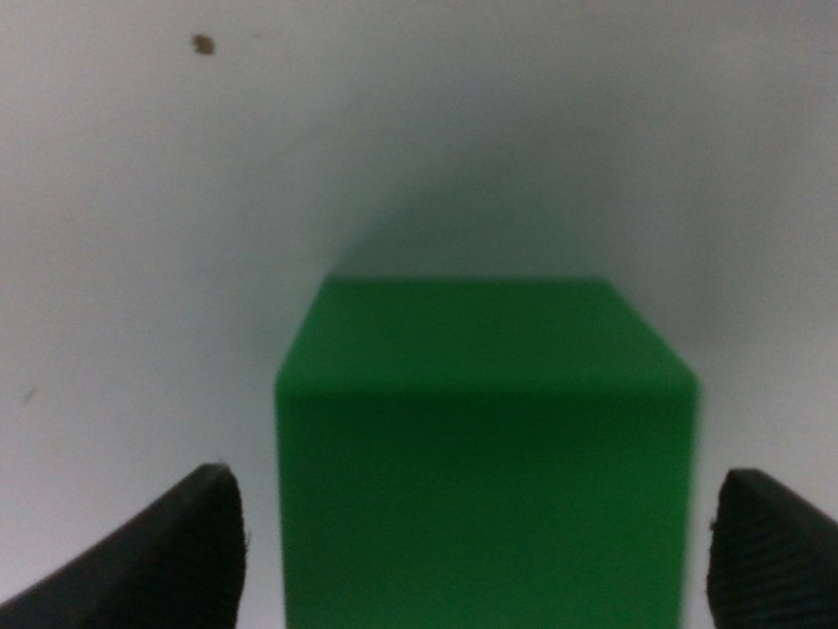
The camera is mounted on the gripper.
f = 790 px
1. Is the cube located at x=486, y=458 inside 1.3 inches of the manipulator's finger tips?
Yep
